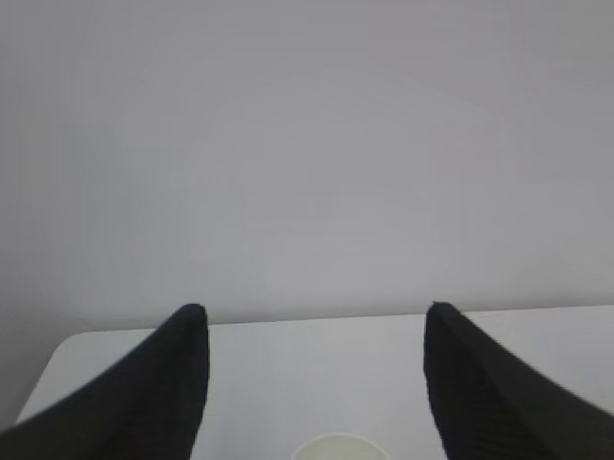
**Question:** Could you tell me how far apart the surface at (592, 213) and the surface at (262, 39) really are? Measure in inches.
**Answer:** 15.7

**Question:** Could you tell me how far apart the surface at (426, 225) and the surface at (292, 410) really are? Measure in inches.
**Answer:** 9.7

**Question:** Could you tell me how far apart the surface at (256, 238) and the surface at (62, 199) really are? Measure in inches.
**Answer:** 8.2

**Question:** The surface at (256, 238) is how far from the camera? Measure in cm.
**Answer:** 54.1

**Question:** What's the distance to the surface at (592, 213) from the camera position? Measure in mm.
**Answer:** 523

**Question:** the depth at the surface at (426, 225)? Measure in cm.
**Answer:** 53.2

